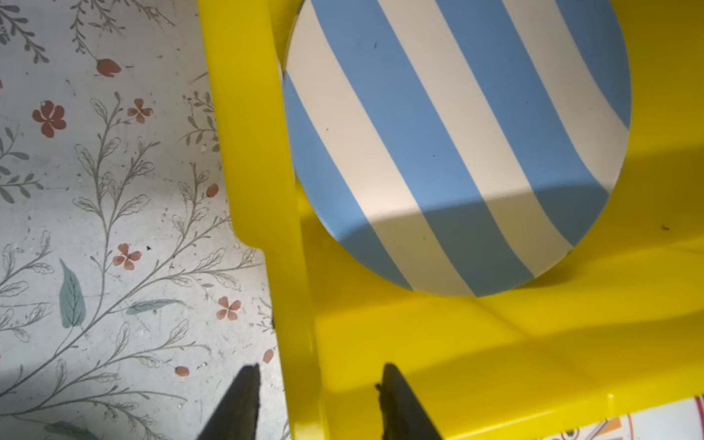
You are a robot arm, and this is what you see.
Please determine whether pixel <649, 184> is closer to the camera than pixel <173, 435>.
no
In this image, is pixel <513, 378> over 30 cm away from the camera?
no
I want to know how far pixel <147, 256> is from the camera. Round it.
18 cm
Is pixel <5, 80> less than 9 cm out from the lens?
no
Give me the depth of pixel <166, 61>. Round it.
17 cm
